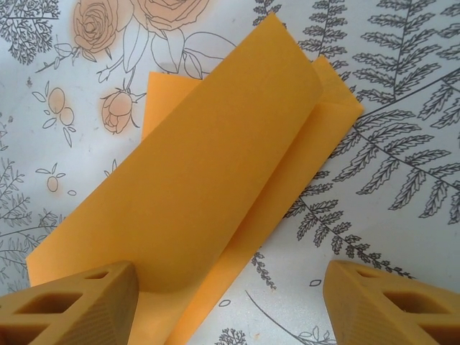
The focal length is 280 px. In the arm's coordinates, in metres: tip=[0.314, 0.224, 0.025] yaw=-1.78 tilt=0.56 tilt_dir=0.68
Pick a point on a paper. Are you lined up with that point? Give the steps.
Paper: pixel (213, 150)
Going straight down, the gripper lands at: (243, 263)
Gap right in the image: about -0.004 m
Gap up in the image: about 0.042 m
Image right, in the arm's axes = (cos(yaw), sin(yaw)) = (cos(-1.78), sin(-1.78)) = (-0.208, -0.978)
Image up, in the arm's axes = (-sin(yaw), cos(yaw)) = (0.978, -0.208)
Move = gap right * image right + gap up * image up = -0.004 * (-0.208, -0.978) + 0.042 * (0.978, -0.208) = (0.042, -0.005) m
Target = tip + move = (0.314, 0.224) + (0.042, -0.005) = (0.356, 0.219) m
Distance to move = sqrt(0.042^2 + (-0.005)^2) = 0.042 m
Lined up (within 0.02 m)? 0.042 >= 0.02, so no
